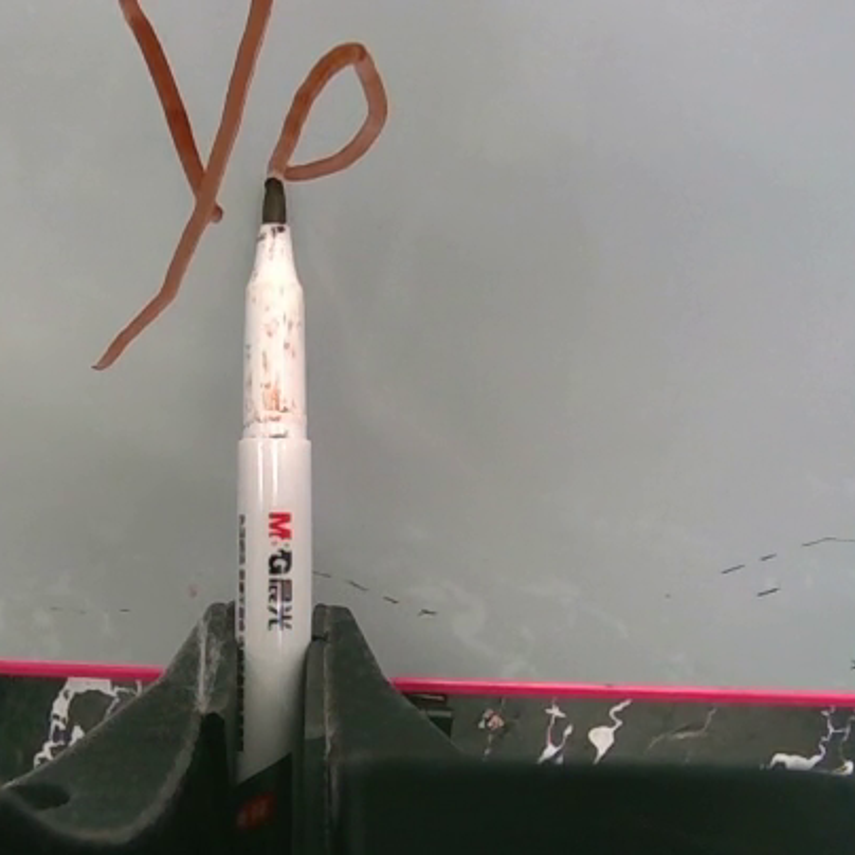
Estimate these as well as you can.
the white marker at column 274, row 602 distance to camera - 11.8 cm
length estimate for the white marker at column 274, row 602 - 7.7 cm
